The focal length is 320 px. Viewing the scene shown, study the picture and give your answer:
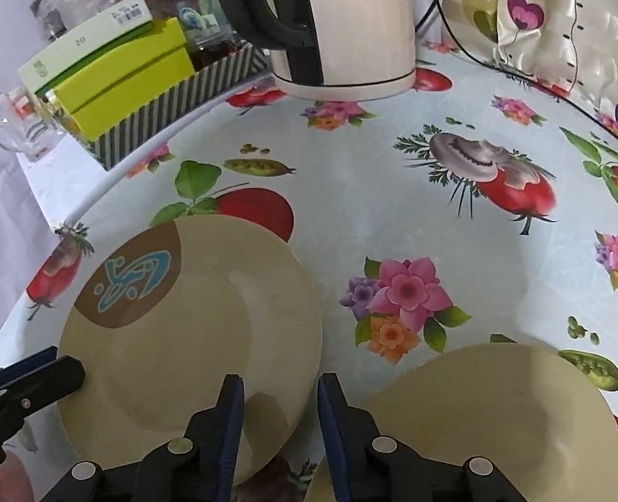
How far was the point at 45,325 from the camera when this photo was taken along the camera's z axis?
174 mm

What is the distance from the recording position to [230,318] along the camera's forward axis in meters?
0.148

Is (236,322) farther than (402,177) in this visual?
No

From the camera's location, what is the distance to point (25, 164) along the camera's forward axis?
392mm

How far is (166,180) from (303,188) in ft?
0.375

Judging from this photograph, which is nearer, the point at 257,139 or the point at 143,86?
the point at 257,139

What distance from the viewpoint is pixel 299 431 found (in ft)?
0.392

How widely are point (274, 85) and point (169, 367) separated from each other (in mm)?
284

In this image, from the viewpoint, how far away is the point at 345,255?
0.551 ft

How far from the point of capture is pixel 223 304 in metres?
0.153

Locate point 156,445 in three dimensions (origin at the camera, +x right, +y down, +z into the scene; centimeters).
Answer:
(-6.9, 8.7, 11.5)

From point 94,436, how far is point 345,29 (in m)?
0.317

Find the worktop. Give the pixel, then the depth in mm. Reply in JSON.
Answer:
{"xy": [462, 206], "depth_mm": 178}

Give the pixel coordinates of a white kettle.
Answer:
[346, 11]

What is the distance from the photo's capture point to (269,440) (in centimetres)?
10.8

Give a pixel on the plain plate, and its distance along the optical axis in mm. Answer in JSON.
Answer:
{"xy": [478, 447], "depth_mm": 96}

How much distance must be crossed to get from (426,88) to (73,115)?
350 millimetres

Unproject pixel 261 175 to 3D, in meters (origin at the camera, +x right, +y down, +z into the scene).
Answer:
(-0.031, -0.052, 0.216)

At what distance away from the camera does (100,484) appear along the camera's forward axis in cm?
4.9
